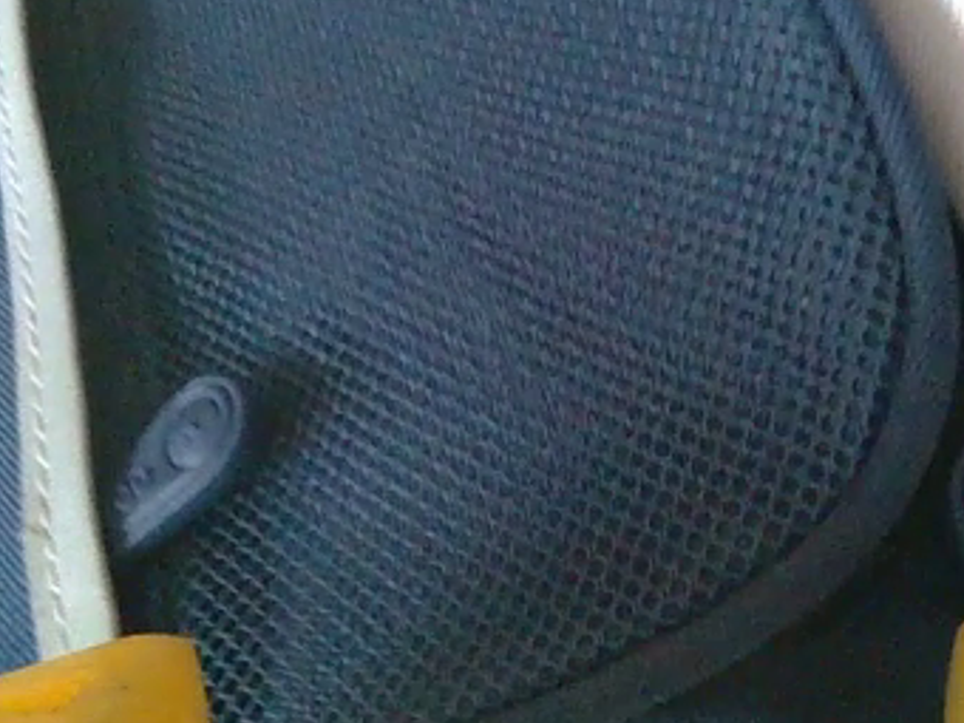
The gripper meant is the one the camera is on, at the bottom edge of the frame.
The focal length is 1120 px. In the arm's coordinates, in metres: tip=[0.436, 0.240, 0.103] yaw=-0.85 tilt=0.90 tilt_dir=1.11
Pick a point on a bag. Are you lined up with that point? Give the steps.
Bag: at (330, 208)
Going straight down, the gripper lands at: (600, 687)
Gap right in the image ≈ -0.029 m
Gap up in the image ≈ 0.050 m
Image right, in the arm's axes = (cos(yaw), sin(yaw)) = (cos(-0.85), sin(-0.85)) = (0.660, -0.751)
Image up, in the arm's axes = (-sin(yaw), cos(yaw)) = (0.751, 0.660)
Move = gap right * image right + gap up * image up = -0.029 * (0.660, -0.751) + 0.050 * (0.751, 0.660) = (0.018, 0.055) m
Target = tip + move = (0.436, 0.240) + (0.018, 0.055) = (0.454, 0.295) m
Length of the move = sqrt(0.018^2 + 0.055^2) = 0.058 m
Lined up (within 0.02 m)? 0.058 >= 0.02, so no
